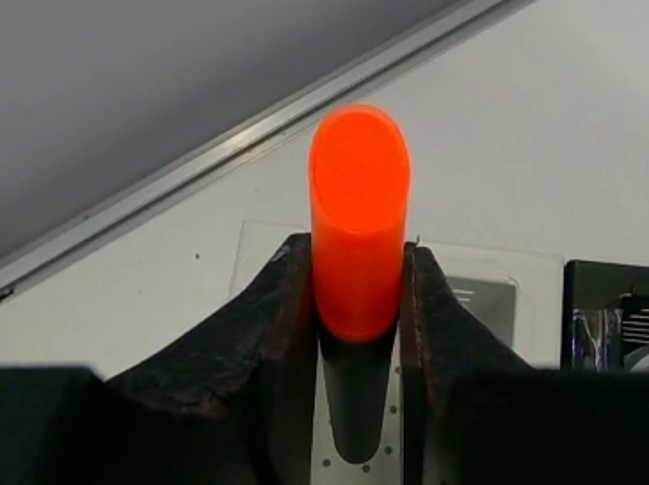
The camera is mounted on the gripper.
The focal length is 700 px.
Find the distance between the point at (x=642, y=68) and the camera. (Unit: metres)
About 0.375 m.

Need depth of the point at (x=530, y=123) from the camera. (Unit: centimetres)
Estimated at 37.2 cm.

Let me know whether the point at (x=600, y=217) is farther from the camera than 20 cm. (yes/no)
Yes

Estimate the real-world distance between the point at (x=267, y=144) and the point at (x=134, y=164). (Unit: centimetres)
Somewhere around 7.7 cm.

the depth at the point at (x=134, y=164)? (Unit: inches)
The point at (x=134, y=164) sits about 16.1 in away.

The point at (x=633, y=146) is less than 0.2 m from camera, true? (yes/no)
No

